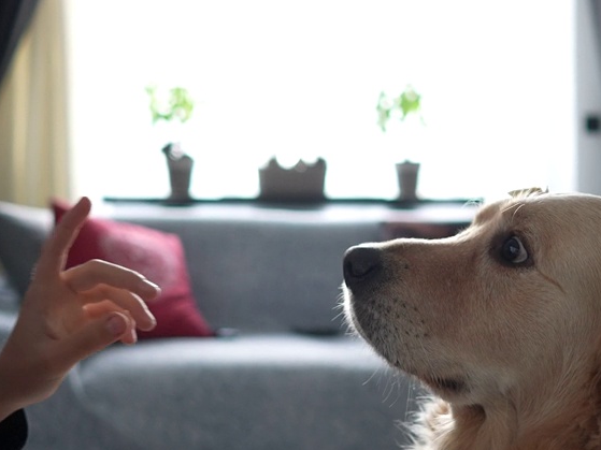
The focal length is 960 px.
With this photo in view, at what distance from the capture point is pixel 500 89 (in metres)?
4.69

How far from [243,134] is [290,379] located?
6.78ft

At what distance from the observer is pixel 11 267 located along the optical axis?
2.99m

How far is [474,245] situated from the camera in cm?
114

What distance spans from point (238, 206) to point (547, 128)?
71.5 inches

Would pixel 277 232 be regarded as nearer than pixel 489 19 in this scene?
Yes

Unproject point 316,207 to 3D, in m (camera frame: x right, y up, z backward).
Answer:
(0.06, 0.07, -3.80)

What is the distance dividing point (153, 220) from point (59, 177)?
1027mm

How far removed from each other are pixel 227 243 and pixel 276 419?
3.06ft

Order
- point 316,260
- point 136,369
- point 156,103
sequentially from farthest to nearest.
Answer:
1. point 156,103
2. point 316,260
3. point 136,369

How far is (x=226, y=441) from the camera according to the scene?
249 cm

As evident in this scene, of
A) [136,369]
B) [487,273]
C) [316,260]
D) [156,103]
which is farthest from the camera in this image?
[156,103]

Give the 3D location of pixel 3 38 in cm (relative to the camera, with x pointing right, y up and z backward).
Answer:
(-124, 78, -404)

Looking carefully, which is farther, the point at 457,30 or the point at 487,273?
the point at 457,30

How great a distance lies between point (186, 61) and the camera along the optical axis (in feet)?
14.2

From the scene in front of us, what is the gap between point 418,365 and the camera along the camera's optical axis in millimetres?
1086

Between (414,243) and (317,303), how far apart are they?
215 cm

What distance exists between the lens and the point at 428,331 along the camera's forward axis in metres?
1.08

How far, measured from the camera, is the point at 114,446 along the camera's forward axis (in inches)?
96.0

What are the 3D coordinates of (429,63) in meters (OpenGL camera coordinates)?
(0.61, 0.76, -4.58)

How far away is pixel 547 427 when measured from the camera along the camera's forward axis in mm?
1021

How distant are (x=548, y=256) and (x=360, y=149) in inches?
135

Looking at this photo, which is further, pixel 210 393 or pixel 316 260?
pixel 316 260
